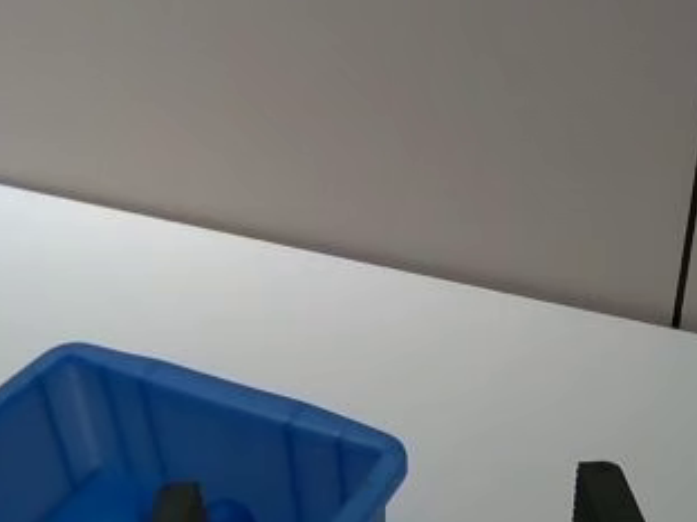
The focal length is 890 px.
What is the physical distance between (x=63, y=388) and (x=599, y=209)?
12.16 inches

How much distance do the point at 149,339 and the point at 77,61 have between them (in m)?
0.238

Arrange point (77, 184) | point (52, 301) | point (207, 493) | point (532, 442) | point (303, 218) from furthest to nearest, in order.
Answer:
1. point (77, 184)
2. point (303, 218)
3. point (52, 301)
4. point (532, 442)
5. point (207, 493)

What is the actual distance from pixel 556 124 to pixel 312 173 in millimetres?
174

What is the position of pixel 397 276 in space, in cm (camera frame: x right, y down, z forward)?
(3.2, 1.0, 57.9)

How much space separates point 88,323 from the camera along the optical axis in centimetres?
55.5

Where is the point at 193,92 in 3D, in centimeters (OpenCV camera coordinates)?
(-10.7, -11.6, 61.5)

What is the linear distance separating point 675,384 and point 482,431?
0.364 ft

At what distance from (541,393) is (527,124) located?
154 mm

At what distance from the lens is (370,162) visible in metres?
0.572

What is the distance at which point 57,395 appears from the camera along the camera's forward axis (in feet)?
1.306

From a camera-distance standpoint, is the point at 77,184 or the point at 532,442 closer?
the point at 532,442

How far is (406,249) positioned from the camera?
0.590 meters

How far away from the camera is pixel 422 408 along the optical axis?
46.4cm

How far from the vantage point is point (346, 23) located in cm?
53.3

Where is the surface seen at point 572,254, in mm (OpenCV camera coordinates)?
(136, -4, 532)

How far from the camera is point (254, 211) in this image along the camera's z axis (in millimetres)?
637

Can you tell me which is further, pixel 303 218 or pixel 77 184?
pixel 77 184

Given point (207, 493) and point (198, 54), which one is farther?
point (198, 54)

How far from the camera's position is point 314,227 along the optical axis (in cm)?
61.7

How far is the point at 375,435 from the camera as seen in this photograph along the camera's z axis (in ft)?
1.107

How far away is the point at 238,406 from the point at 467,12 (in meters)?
0.263

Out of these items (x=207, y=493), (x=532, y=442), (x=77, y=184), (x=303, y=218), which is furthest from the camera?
(x=77, y=184)
